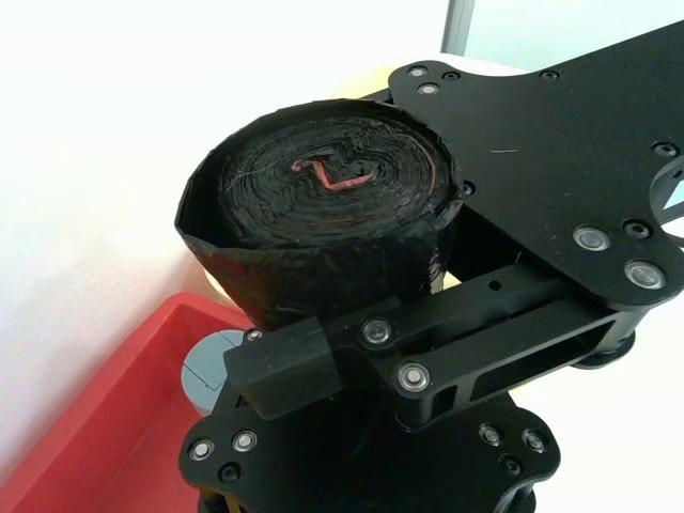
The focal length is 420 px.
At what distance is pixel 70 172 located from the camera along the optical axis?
0.699 ft

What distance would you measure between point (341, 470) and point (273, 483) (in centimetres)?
1.6

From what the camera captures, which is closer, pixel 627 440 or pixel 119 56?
pixel 119 56

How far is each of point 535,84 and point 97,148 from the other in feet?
0.72

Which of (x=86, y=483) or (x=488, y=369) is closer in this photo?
(x=488, y=369)

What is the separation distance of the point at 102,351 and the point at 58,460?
2.64 inches

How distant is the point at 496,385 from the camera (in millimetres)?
78

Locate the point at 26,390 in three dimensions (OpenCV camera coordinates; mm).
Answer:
(-170, 72, 224)

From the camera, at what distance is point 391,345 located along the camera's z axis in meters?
0.07

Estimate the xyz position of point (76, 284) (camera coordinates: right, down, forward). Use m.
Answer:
(-0.150, 0.015, 0.236)

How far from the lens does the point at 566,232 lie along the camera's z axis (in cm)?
6.7

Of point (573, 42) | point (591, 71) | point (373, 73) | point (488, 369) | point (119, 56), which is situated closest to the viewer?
point (488, 369)

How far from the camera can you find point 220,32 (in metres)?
0.28

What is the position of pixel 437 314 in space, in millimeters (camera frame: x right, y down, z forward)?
(17, 10, 74)

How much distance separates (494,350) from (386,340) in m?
0.02

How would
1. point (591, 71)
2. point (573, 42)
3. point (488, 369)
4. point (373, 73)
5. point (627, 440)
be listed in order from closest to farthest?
point (488, 369) → point (591, 71) → point (627, 440) → point (373, 73) → point (573, 42)

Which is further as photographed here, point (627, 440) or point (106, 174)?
point (627, 440)

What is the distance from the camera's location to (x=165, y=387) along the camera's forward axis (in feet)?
0.94

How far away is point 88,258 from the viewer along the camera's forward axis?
23.8 cm

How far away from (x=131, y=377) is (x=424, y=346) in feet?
0.77

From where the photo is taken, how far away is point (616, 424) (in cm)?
29.3

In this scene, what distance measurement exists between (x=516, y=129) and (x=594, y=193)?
2.1 cm

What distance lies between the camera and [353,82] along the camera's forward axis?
18.72 inches
